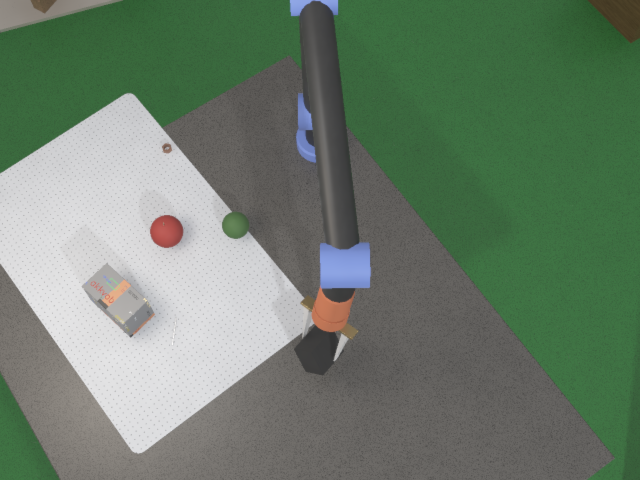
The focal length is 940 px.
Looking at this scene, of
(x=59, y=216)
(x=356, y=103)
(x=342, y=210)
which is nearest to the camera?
(x=342, y=210)

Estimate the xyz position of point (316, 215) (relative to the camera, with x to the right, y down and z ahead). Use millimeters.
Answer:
(-7, -52, 1977)

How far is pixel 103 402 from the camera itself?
71.60 inches

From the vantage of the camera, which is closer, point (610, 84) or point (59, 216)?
point (59, 216)

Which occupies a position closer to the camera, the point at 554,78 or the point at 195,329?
the point at 195,329

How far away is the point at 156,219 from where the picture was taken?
1919 millimetres

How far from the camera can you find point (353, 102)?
3.085 m

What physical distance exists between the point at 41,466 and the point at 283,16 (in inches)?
65.62

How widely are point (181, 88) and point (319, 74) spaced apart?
1.635 m

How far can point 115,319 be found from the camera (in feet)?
5.970

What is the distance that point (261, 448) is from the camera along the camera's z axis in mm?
1778

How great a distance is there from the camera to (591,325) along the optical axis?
9.045 ft

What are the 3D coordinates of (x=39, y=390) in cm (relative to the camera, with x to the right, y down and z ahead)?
(-54.9, 29.5, 183.2)

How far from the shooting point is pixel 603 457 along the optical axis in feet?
5.778

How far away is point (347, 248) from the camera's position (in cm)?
153.1

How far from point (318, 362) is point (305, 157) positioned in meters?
0.492

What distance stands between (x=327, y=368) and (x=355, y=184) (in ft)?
1.439
